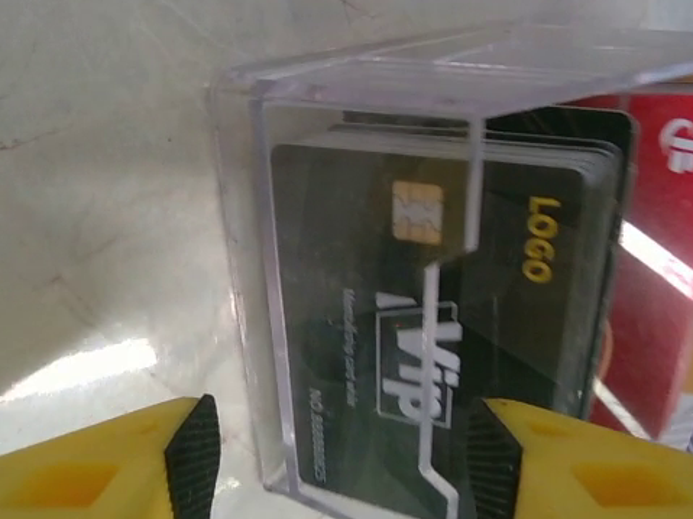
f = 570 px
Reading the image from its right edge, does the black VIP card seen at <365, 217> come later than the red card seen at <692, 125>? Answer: yes
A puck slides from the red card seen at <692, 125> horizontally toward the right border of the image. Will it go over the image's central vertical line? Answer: no
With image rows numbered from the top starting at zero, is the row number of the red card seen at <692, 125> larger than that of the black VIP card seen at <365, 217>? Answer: no
